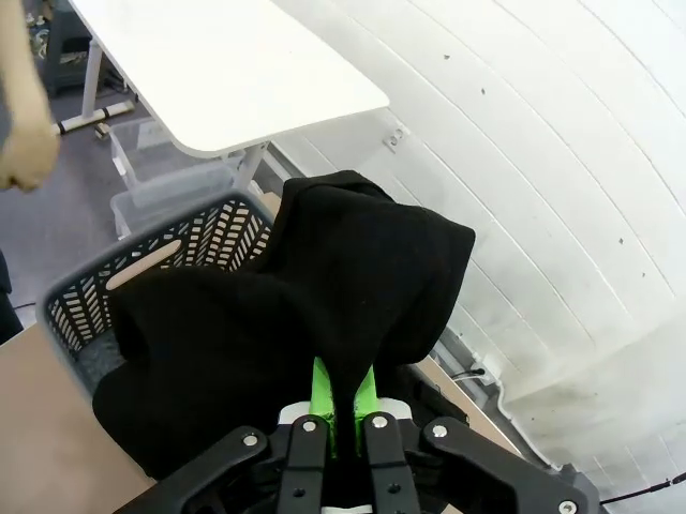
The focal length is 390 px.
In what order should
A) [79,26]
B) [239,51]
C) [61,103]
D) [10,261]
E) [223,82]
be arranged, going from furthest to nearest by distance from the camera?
[61,103] > [79,26] > [10,261] > [239,51] > [223,82]

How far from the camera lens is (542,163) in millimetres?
1185

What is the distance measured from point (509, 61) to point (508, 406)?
1.54 m

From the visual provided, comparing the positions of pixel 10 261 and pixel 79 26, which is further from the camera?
pixel 79 26

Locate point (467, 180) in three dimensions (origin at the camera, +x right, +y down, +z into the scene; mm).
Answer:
(473, -294, 1388)

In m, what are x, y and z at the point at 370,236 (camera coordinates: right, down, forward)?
(0.012, -0.009, 0.163)

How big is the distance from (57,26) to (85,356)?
70.81 inches

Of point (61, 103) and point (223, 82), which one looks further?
point (61, 103)

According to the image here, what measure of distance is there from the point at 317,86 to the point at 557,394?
5.361ft

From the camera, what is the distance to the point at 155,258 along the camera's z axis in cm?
31.8

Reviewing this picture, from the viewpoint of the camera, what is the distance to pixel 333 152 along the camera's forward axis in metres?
1.71

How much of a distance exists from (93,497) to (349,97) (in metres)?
0.85

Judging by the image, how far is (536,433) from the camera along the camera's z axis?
5.550ft

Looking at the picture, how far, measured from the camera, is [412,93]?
1.36 metres

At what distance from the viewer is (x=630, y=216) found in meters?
1.06

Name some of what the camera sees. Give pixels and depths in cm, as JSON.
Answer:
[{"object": "white table", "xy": [214, 76], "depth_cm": 64.8}, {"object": "black bottoms", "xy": [354, 267], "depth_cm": 15.4}]

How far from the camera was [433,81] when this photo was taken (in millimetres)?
1287

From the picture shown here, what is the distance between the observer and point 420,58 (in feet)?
4.16
